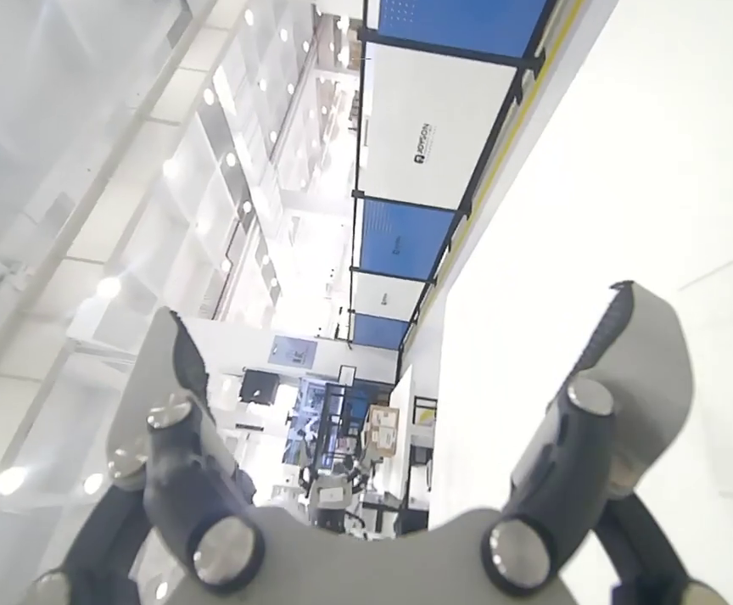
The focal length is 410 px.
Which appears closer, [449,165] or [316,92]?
[449,165]

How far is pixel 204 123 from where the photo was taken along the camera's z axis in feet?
17.22

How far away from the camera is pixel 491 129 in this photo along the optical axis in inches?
101.65

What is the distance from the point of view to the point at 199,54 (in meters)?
4.79

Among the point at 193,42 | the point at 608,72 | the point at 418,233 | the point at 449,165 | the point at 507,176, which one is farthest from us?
the point at 193,42

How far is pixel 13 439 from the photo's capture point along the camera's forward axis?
3.66m

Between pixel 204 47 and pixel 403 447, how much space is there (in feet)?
17.65

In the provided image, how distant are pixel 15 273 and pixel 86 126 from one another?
5.386 ft

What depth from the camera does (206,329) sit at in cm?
534.1

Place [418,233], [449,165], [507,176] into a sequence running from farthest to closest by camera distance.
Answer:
[418,233]
[449,165]
[507,176]

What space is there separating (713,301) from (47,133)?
201.00 inches

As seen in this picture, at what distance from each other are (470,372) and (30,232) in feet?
15.72

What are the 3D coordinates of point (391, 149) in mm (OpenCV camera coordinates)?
(221, -1163, 2875)

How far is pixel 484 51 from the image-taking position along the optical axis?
2.14 meters

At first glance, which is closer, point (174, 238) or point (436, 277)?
point (436, 277)

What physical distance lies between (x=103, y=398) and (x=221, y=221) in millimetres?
2875

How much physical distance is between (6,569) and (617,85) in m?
5.71

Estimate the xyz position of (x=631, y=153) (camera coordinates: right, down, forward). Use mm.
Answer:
(219, -122, 298)

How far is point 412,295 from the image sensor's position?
4713 millimetres

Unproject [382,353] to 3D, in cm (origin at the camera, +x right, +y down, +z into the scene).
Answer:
(29.1, 69.6, 551.9)

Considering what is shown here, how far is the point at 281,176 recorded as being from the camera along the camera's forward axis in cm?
577.1

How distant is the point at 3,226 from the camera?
368.6 cm

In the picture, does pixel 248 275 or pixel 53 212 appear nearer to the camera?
pixel 53 212
